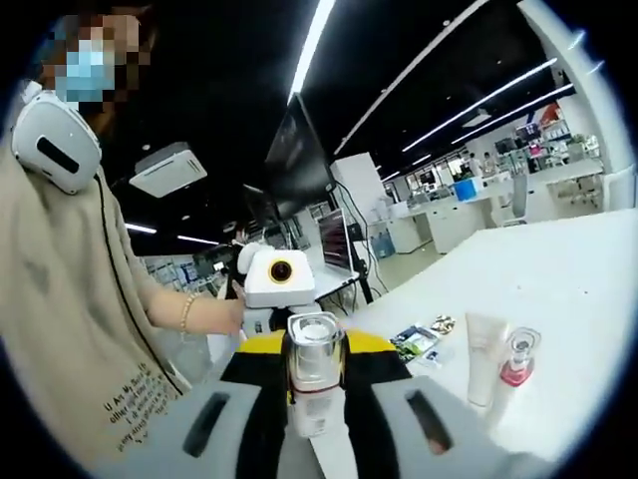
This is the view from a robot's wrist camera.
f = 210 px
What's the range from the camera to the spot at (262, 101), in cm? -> 205.5 cm.
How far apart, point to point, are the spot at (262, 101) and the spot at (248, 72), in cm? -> 52.0 cm.
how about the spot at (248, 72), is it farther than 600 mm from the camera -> Yep.
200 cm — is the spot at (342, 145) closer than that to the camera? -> Nope.
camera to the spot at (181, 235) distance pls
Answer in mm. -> 4891 mm.
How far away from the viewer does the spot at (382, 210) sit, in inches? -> 161.8 in.
